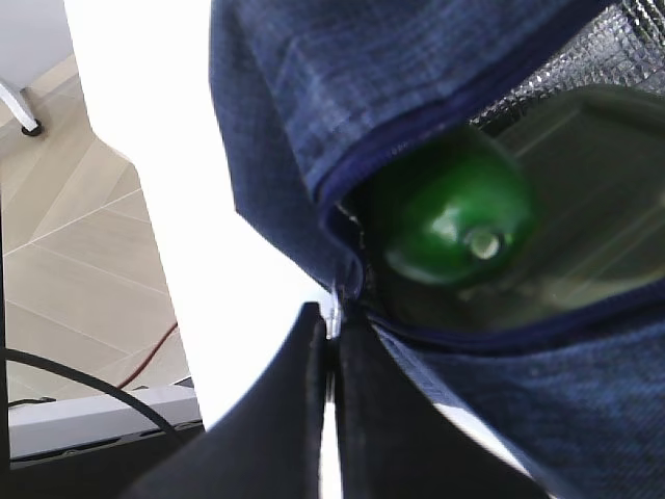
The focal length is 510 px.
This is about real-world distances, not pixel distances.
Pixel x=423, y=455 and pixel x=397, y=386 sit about 2 centimeters from each other.
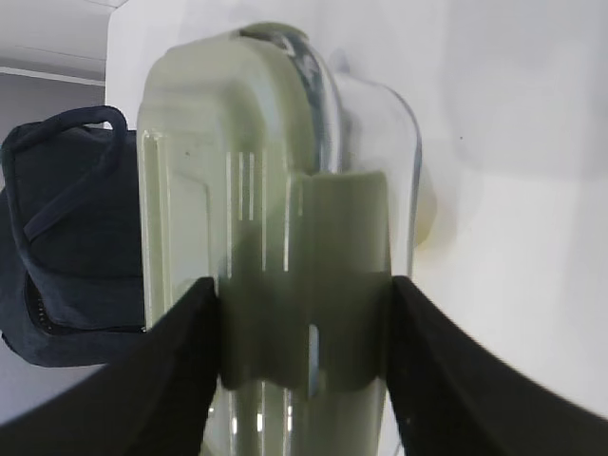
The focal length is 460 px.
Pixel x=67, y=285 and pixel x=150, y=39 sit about 46 centimeters from each other.
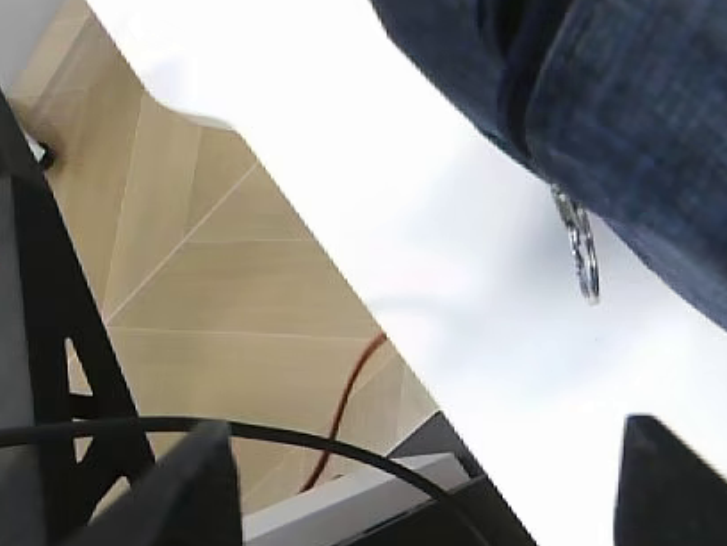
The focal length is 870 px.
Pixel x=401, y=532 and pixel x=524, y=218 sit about 30 centimeters from each other.
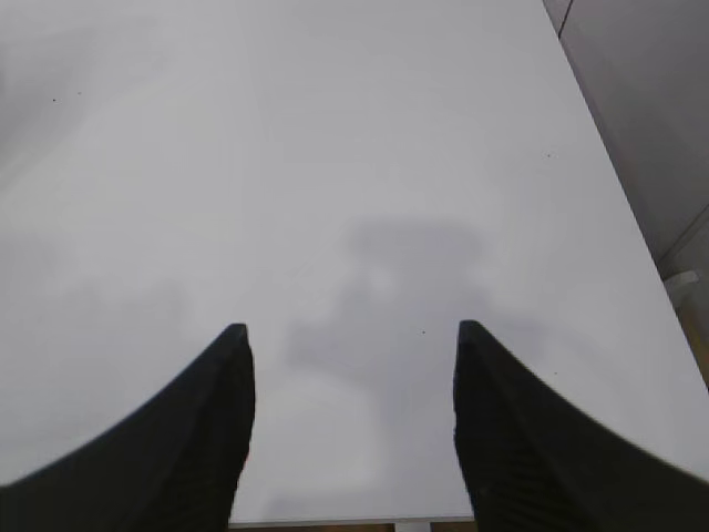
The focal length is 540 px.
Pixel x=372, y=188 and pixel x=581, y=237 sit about 17 centimeters from each other.
